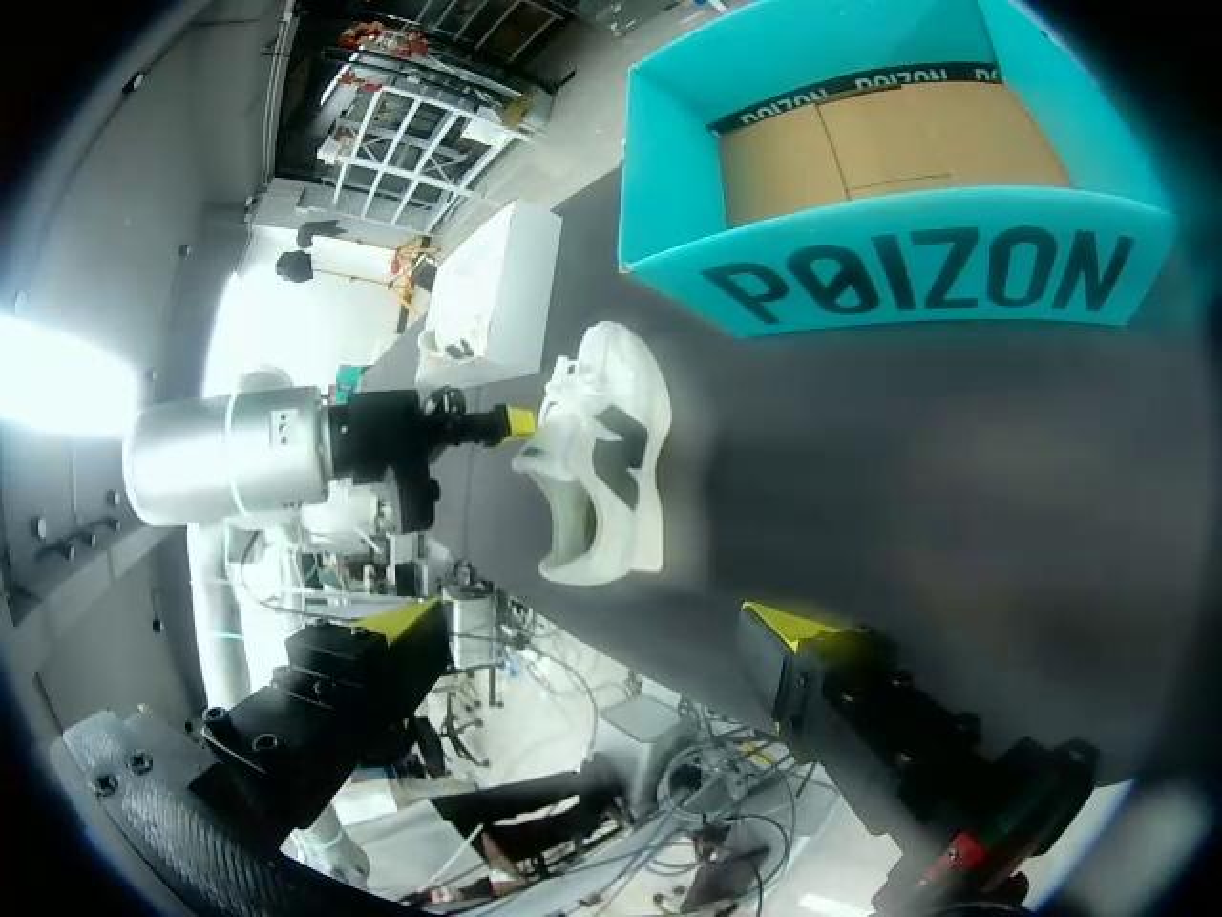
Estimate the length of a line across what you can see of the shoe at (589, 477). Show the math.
Physical size ≈ 27.9 cm
Endpoints: (583, 586), (598, 324)
Apparent size = √((598 - 583)² + (586 - 324)²) = 262 px
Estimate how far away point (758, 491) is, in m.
0.34
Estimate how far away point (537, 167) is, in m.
2.48
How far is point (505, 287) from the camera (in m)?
0.55
